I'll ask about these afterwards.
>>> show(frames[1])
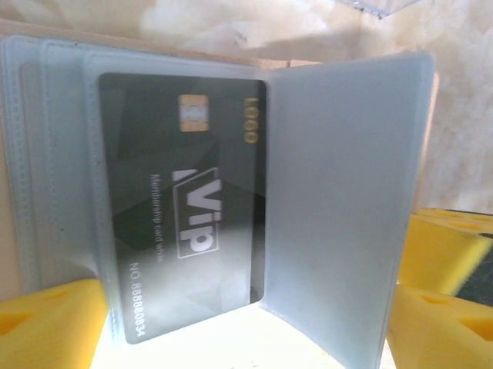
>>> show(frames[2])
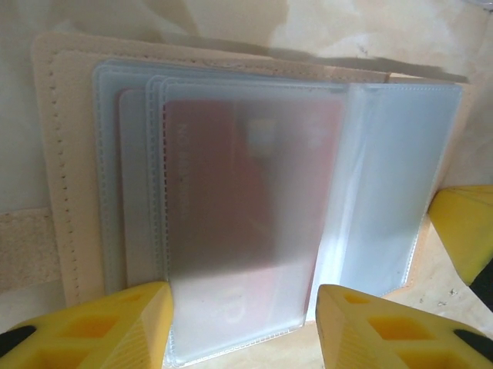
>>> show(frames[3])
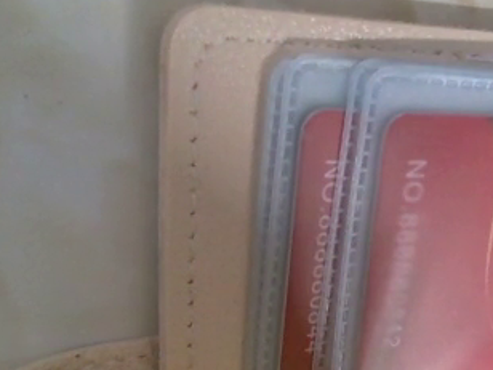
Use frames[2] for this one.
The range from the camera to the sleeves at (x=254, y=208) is 9.6 cm.
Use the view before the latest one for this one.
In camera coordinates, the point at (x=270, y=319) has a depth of 11.7 cm.
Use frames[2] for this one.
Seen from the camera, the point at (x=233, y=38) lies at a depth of 8.3 cm.
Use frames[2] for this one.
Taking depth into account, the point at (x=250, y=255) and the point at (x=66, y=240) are 5.5 cm apart.
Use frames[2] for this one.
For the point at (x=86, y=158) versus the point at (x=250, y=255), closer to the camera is the point at (x=86, y=158).
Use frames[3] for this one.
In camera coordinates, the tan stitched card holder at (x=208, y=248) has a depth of 8.0 cm.
